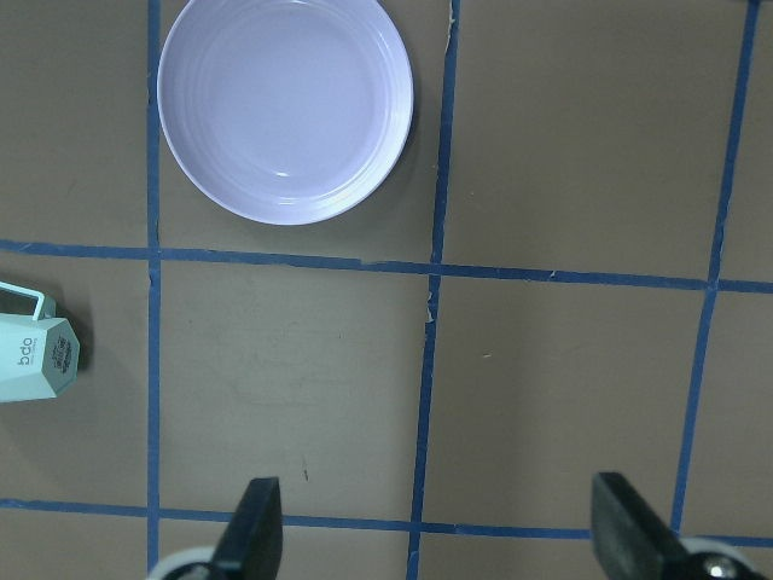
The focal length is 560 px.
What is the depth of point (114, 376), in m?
0.497
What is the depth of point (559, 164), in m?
0.472
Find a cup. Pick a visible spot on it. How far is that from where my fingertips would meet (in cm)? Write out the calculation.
Where the fingertips would meet: pixel (433, 493), depth ≈ 16.0 cm
Cup: pixel (27, 357), depth ≈ 43.1 cm
Ahead = object depth - fingertip depth = 43.1 - 16.0 = 27.1 cm
Right of the fingertips ≈ -29.2 cm
Down from the fingertips ≈ -0.7 cm
Straight-line distance = √(ahead² + right² + down²) = √(27.1² + (-29.2)² + (-0.7)²) = 39.8 cm
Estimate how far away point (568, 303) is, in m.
0.488
